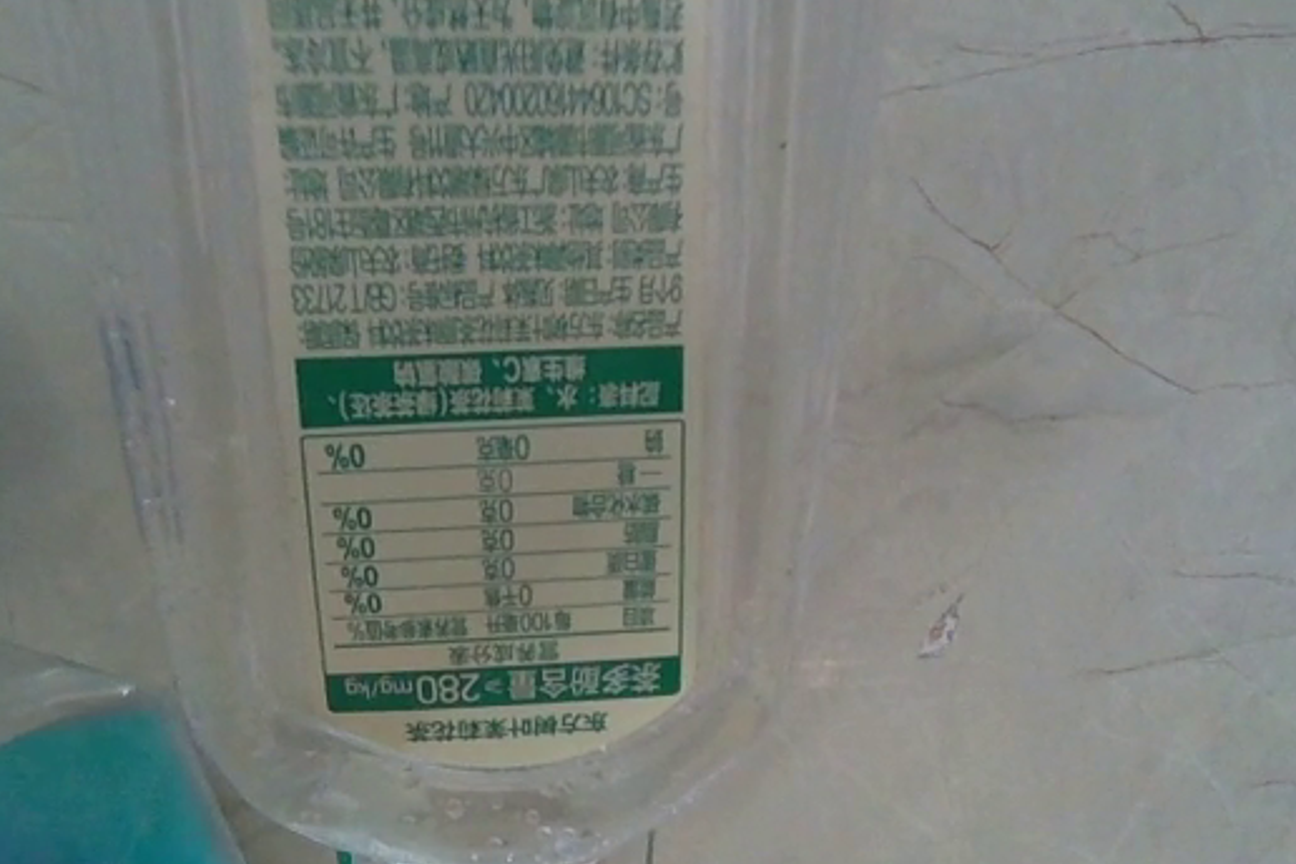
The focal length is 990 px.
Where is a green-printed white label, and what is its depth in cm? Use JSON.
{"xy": [470, 109], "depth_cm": 5.9}
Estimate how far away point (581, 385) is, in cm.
6.8
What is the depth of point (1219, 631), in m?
0.17
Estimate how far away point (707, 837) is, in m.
0.16
